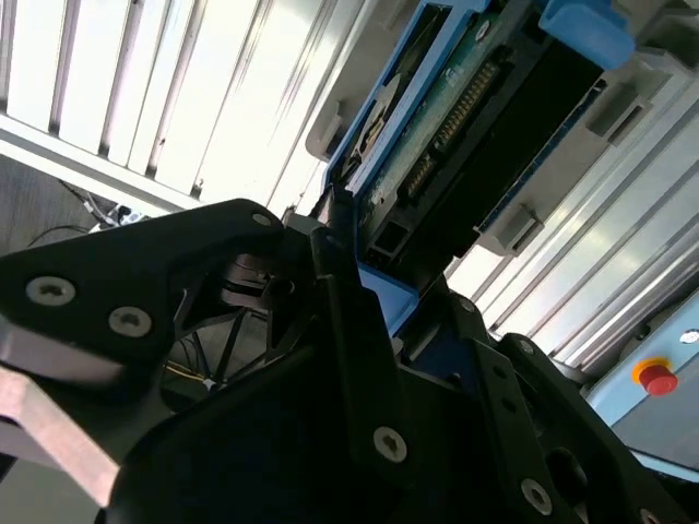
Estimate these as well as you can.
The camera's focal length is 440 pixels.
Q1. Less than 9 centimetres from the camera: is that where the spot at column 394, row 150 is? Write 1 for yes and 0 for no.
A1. 0

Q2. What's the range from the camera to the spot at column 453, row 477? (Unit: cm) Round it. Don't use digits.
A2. seven centimetres

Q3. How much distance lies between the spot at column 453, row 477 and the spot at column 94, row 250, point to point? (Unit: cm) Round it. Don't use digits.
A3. seven centimetres

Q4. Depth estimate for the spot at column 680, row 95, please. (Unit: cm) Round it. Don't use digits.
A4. thirty-three centimetres

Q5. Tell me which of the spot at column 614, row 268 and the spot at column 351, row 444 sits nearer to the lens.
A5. the spot at column 351, row 444

